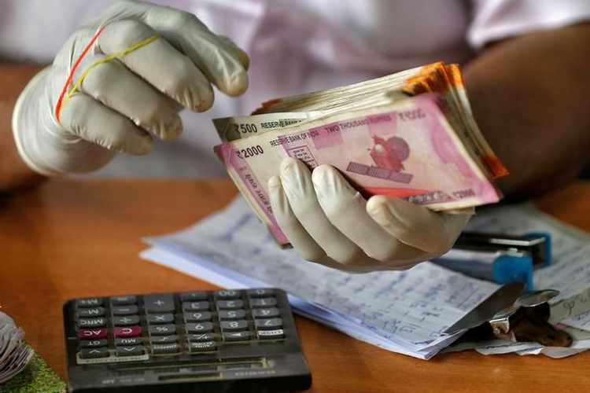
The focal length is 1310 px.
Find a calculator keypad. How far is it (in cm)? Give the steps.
Pixel: (174, 323)
Opposite edges: (76, 332), (279, 315)
Size in pixels = √((279 - 76)² + (332 - 315)²) = 204 px
True size ≈ 11.9 cm
Distance = focal length · true size / size in pixels = 1310 · 11.9 / 204 = 76.4 cm
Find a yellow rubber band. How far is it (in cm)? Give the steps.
Pixel: (105, 60)
Opposite edges: (61, 104), (156, 34)
Size in pixels = √((156 - 61)² + (104 - 34)²) = 118 px
True size ≈ 7.1 cm
Distance = focal length · true size / size in pixels = 1310 · 7.1 / 118 = 78.8 cm
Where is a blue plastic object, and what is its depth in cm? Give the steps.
Pixel: (513, 269)
Opposite edges: (492, 266), (532, 273)
Size in pixels = √((532 - 492)² + (273 - 266)²) = 41 px
True size ≈ 2.6 cm
Distance = focal length · true size / size in pixels = 1310 · 2.6 / 41 = 83.1 cm
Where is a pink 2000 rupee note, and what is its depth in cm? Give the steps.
Pixel: (369, 157)
Opposite edges: (218, 155), (482, 164)
Size in pixels = √((482 - 218)² + (164 - 155)²) = 264 px
True size ≈ 14.6 cm
Distance = focal length · true size / size in pixels = 1310 · 14.6 / 264 = 72.4 cm
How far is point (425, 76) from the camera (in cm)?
70.9
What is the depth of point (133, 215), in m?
0.994
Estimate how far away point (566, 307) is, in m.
0.803
